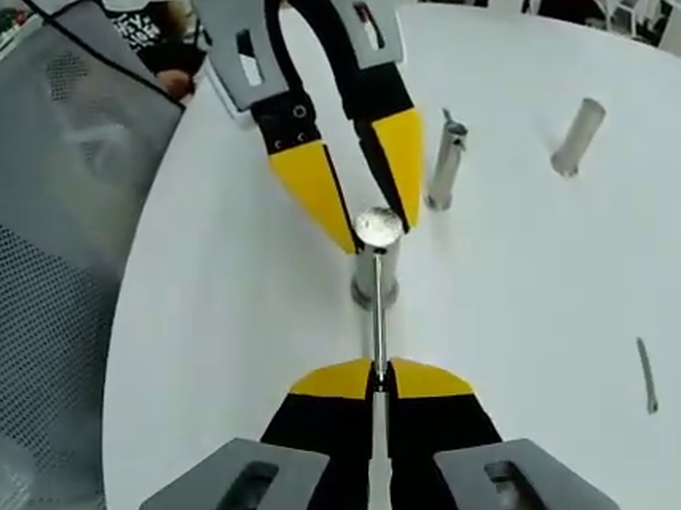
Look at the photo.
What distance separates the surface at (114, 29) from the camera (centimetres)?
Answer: approximately 20.5 cm
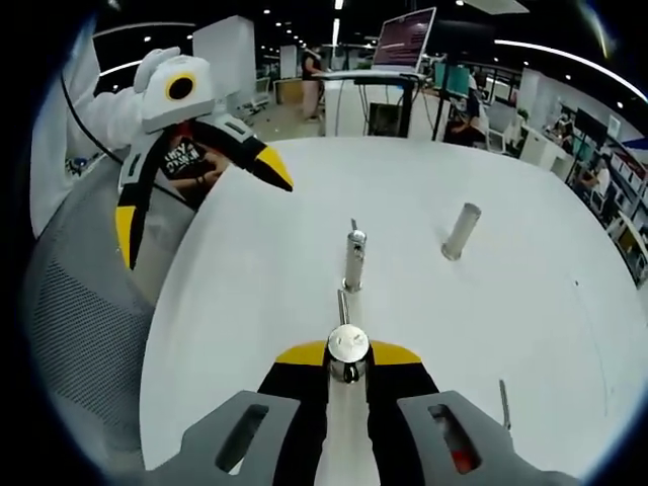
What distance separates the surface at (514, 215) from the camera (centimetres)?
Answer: approximately 28.5 cm
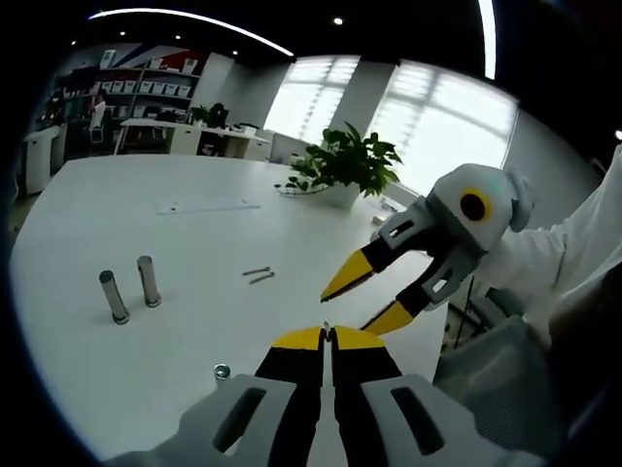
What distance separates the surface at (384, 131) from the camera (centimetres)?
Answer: approximately 231.8 cm
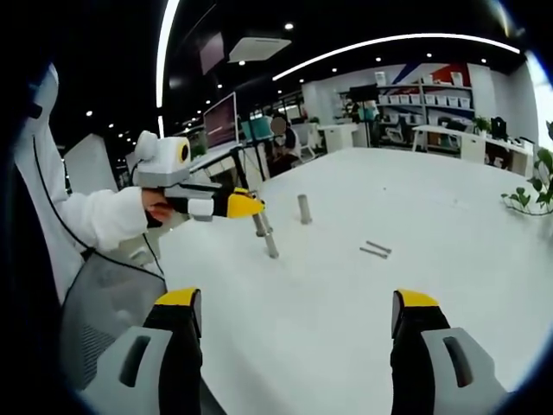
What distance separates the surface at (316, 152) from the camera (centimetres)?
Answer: approximately 357.1 cm
